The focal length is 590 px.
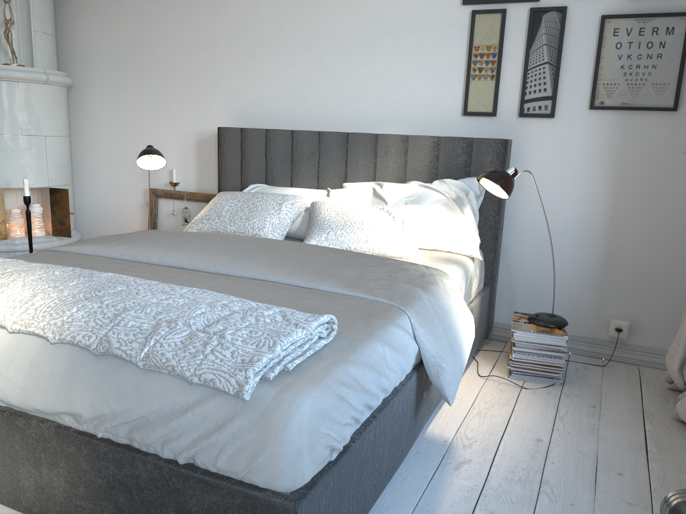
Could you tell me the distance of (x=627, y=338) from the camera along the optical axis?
2929mm

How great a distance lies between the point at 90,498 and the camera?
1439 mm

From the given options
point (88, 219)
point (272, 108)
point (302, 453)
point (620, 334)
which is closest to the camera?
point (302, 453)

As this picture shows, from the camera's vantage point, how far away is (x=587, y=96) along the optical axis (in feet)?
9.19

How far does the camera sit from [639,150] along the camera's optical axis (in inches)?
108

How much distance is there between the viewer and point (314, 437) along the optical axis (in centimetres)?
125

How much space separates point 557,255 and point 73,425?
7.77 ft

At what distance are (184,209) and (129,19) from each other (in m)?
1.26

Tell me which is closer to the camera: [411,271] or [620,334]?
[411,271]

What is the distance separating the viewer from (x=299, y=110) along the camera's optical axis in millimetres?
3425

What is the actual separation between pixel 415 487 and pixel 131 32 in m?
3.35

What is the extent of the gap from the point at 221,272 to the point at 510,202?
1.64 metres

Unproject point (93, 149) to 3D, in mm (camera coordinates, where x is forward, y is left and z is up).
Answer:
(4127, 1734, 823)

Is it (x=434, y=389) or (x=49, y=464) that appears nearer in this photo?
(x=49, y=464)

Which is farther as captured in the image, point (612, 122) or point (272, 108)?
point (272, 108)

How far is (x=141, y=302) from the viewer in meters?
1.51

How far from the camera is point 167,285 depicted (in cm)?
167

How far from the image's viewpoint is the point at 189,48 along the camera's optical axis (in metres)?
3.65

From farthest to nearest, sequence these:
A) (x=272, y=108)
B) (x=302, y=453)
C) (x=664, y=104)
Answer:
(x=272, y=108), (x=664, y=104), (x=302, y=453)

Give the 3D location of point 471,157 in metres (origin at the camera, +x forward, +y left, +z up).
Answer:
(2.92, -0.63, 0.54)

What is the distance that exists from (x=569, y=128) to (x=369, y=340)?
6.11ft

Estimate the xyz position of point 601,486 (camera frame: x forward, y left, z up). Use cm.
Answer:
(186, -81, -69)

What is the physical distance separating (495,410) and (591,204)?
119cm
